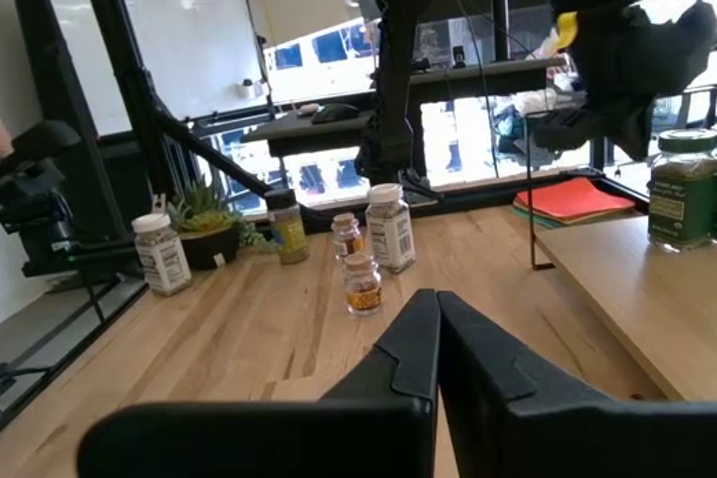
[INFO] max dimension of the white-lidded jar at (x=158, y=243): 109 mm
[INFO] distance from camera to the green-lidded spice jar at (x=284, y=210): 642 mm
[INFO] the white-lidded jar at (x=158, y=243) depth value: 584 mm
